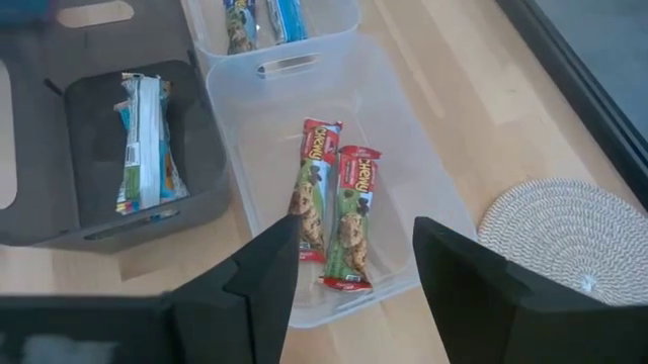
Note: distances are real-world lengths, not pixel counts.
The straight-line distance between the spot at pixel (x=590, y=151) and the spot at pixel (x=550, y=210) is 4.0 in.
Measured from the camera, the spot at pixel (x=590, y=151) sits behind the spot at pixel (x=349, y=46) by 2.8 in.
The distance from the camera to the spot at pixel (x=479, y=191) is 12.5 in.
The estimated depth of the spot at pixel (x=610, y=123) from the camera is 13.9 in.
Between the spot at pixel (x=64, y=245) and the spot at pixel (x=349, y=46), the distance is 10.0 in.
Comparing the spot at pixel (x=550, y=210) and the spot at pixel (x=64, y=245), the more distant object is the spot at pixel (x=550, y=210).
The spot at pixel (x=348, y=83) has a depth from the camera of 13.5 in.
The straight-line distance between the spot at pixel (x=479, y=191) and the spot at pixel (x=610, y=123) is 7.1 in.
